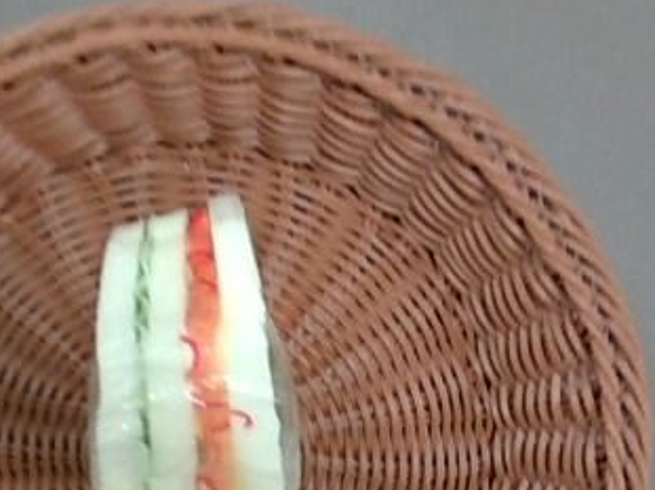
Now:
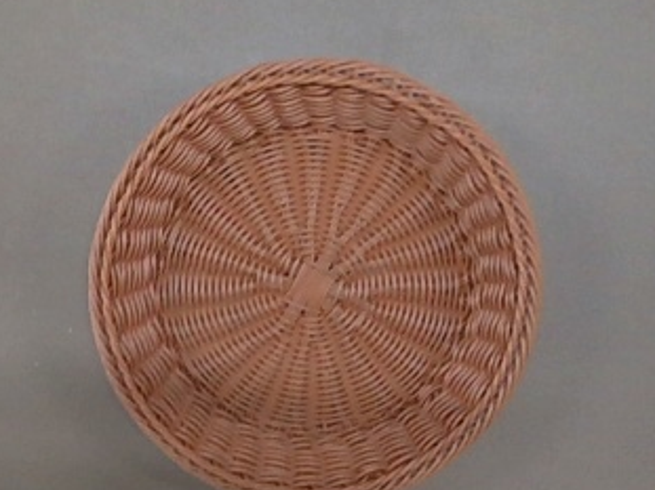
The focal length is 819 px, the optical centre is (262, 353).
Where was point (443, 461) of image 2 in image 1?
out of view
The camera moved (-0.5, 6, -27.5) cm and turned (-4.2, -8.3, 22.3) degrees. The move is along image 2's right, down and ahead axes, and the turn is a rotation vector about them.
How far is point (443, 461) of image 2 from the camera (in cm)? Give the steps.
Same point in image 1: out of view, so can't triangulate
Depth by eye: about 55.0 cm
